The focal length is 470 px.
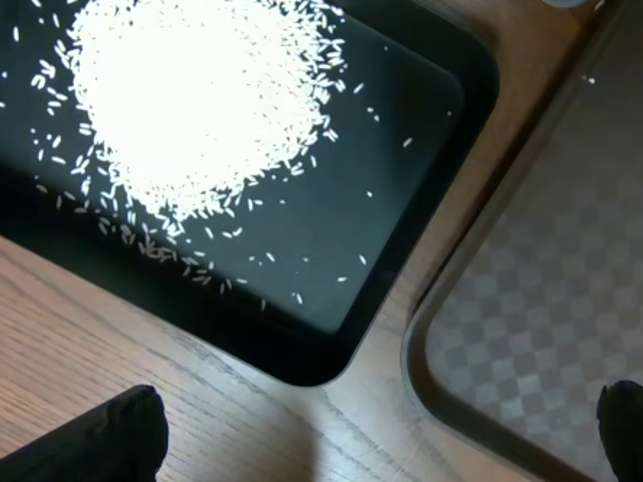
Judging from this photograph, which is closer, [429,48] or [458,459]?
[429,48]

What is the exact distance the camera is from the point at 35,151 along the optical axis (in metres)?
0.277

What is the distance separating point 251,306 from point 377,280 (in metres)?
0.073

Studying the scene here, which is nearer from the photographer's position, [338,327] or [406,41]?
[406,41]

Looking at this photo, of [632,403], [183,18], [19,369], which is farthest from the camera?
[19,369]

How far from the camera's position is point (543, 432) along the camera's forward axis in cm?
25.9

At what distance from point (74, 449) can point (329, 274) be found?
19.1 cm

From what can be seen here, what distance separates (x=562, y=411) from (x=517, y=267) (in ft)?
0.297

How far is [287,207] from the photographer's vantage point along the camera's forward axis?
0.860ft

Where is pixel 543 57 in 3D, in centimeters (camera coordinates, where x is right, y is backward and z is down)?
(11.7, -23.5, -9.7)

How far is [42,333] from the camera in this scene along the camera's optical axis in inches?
11.60

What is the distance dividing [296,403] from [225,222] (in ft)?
0.370

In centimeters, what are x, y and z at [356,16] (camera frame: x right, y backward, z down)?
(1.9, -24.4, -11.7)

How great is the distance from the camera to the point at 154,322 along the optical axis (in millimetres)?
284

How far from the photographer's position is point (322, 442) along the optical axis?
0.280m

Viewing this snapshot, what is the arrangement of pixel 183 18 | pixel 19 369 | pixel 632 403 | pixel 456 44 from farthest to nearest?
pixel 19 369 > pixel 183 18 > pixel 456 44 > pixel 632 403

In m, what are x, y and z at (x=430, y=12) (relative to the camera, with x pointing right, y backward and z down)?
(0.055, -0.232, -0.116)

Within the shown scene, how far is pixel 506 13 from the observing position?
0.235 meters

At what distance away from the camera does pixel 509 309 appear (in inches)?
9.92

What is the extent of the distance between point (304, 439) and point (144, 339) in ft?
0.363

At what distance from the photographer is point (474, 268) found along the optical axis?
25.2 cm

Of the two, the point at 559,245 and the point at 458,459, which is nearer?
the point at 559,245

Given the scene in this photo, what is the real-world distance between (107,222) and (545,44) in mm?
256
